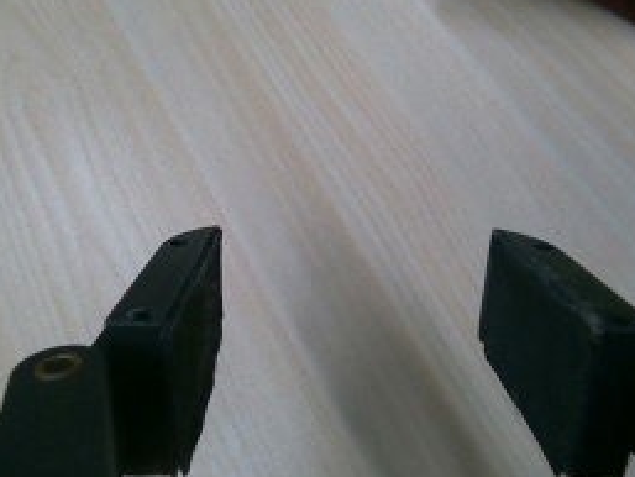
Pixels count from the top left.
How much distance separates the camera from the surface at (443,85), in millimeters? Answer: 152 mm
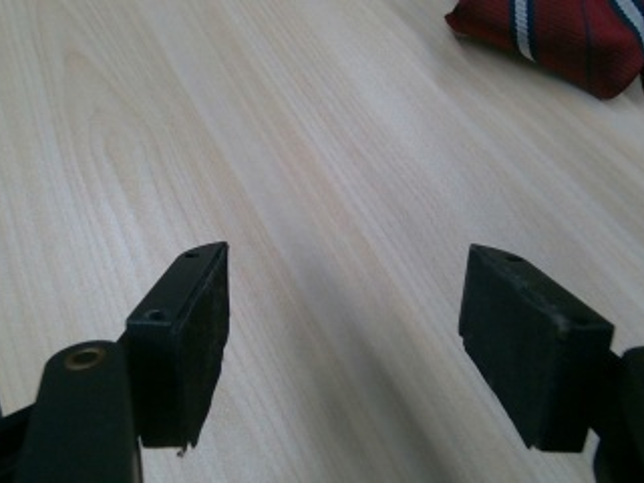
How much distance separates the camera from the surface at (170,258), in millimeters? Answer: 154 mm
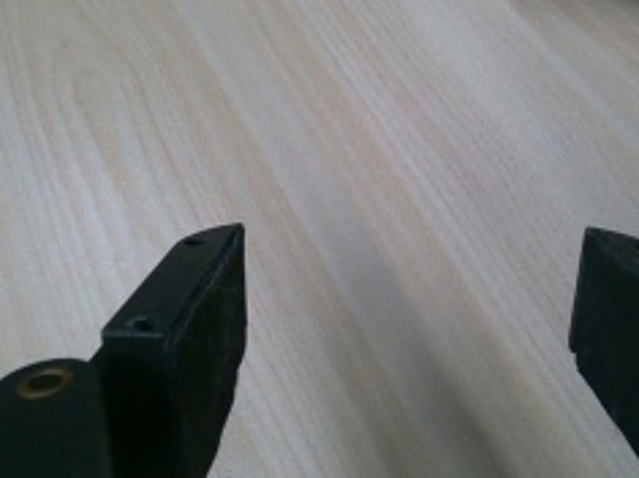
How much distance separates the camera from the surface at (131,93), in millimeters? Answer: 177 mm
